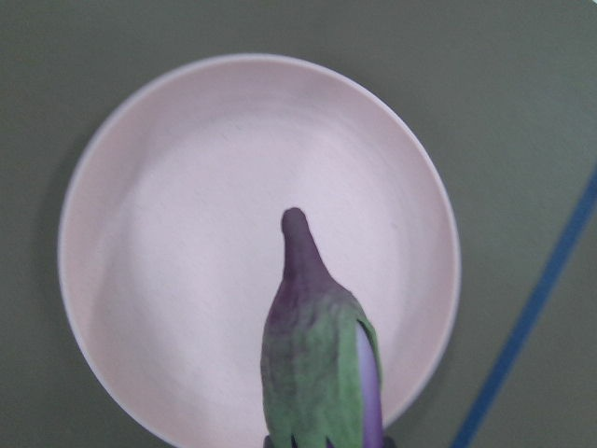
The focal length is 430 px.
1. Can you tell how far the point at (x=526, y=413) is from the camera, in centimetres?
It's about 25 centimetres away.
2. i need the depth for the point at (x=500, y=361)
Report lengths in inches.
It's about 10 inches away.
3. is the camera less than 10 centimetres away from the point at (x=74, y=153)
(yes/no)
no
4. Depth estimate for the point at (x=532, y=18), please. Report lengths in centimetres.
25 centimetres.
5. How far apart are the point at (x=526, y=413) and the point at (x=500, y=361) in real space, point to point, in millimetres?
My estimate is 34 millimetres.
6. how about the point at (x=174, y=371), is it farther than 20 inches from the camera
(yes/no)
no
